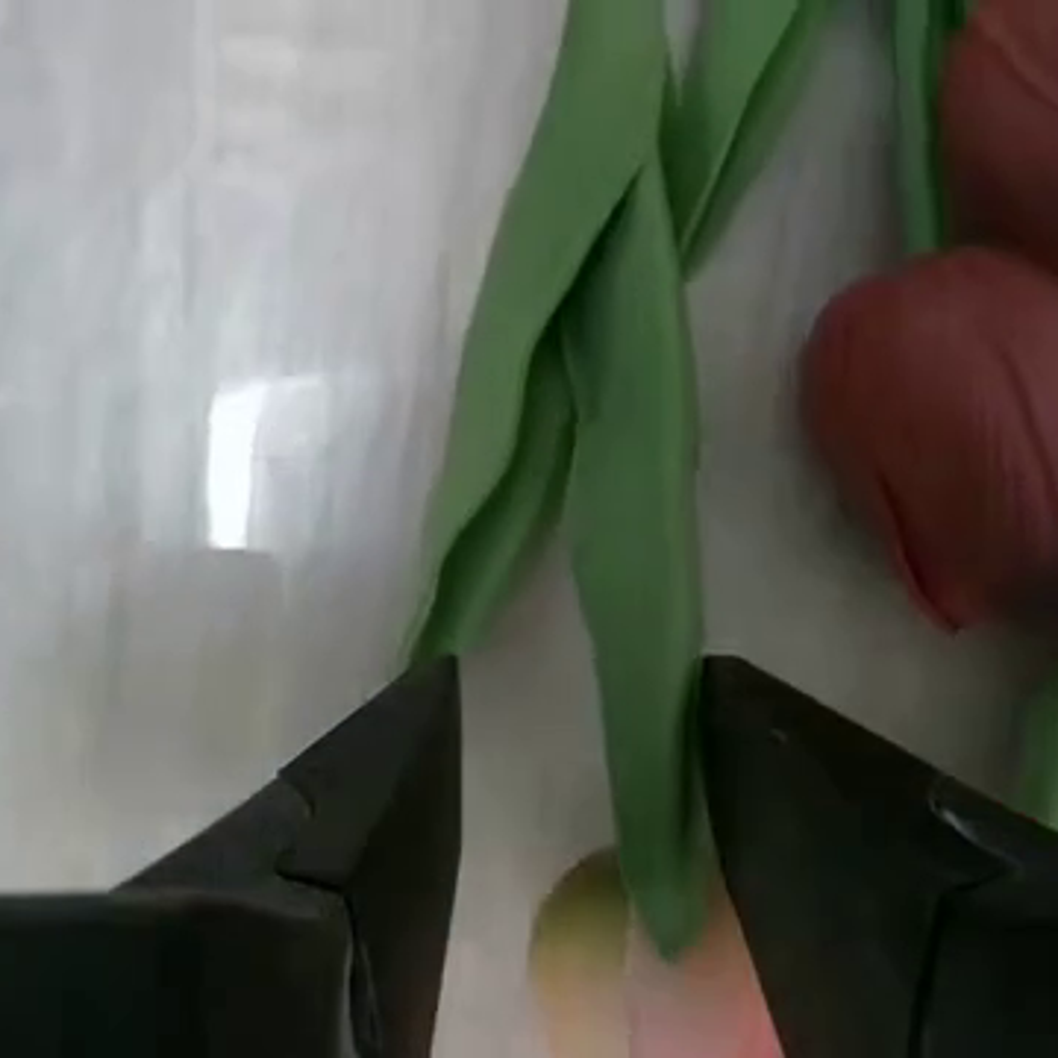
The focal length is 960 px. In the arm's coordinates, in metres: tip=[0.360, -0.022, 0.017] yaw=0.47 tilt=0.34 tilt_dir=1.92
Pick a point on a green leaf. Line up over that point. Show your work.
Green leaf: at (630, 559)
Where the gripper would land: (565, 679)
Offset right in the picture ≈ 0.006 m
Offset up in the picture ≈ 0.017 m
Picture right, in the arm's axes = (cos(yaw), sin(yaw)) = (cos(0.47), sin(0.47)) = (0.892, 0.453)
Picture up, in the arm's axes = (-sin(yaw), cos(yaw)) = (-0.453, 0.892)
Move = offset right · picture right + offset up · picture up = 0.006 · (0.892, 0.453) + 0.017 · (-0.453, 0.892) = (-0.002, 0.018) m
Goal = tip + move = (0.360, -0.022) + (-0.002, 0.018) = (0.358, -0.004) m
Length of the move = √((-0.002)² + 0.018²) = 0.018 m
Lined up to begin with (within 0.02 m)? 0.018 < 0.02, so yes
